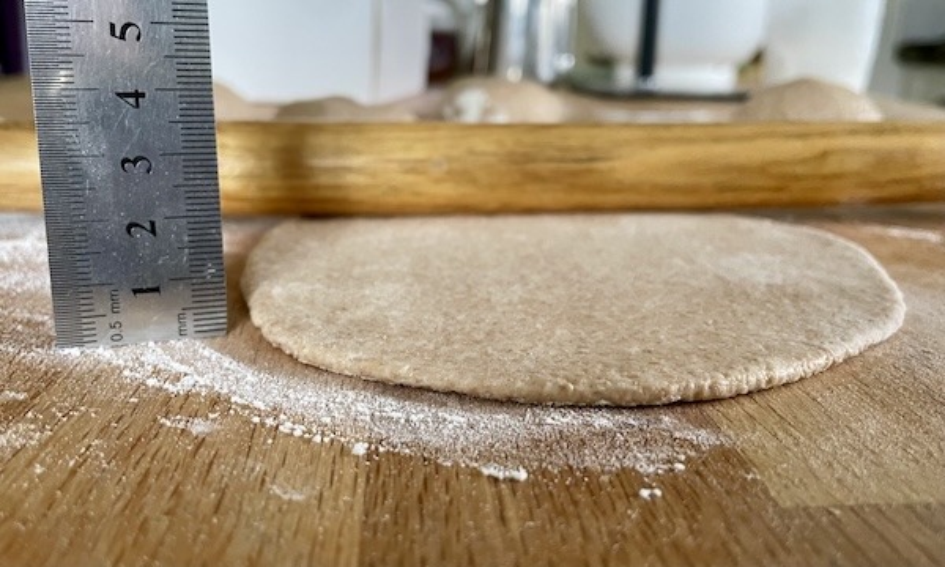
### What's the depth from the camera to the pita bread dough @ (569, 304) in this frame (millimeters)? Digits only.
232

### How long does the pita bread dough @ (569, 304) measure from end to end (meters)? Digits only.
0.113

